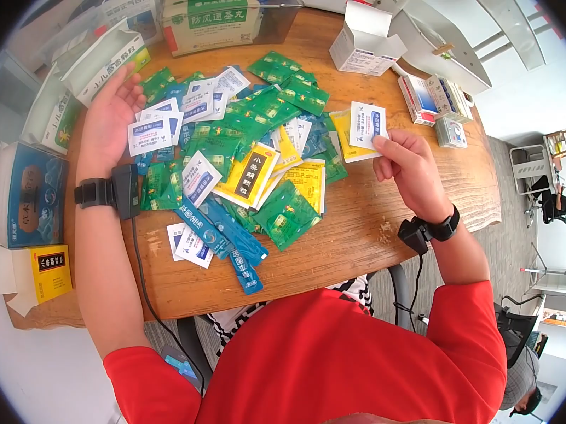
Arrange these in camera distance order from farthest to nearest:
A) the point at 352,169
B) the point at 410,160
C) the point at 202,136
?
the point at 352,169 > the point at 202,136 > the point at 410,160

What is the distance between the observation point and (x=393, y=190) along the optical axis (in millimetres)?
348

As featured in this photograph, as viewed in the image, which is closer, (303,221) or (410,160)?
(410,160)

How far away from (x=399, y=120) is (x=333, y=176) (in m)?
0.23

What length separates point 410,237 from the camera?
27.1cm

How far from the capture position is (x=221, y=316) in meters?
0.47

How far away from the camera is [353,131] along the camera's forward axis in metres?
0.26

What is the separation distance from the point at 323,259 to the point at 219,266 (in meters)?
0.15

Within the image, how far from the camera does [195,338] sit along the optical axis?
394mm

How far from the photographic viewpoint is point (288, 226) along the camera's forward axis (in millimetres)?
276

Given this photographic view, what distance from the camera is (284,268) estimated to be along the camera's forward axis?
0.30 m

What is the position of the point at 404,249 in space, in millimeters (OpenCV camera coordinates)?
(224, 69, 352)

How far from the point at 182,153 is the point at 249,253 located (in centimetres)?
16.3

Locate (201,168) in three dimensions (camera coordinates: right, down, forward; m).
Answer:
(-0.101, -0.055, 0.255)

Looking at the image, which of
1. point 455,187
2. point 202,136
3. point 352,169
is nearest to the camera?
point 202,136

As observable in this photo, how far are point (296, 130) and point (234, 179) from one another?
0.11m

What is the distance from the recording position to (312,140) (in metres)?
0.29

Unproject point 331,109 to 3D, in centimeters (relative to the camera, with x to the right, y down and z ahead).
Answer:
(8.4, -17.8, 33.7)

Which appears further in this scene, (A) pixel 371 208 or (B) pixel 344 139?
(A) pixel 371 208

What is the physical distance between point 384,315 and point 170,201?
1.41 m

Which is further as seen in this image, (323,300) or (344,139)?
(323,300)

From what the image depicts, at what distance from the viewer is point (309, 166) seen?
291 millimetres

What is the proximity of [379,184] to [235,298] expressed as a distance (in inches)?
11.57
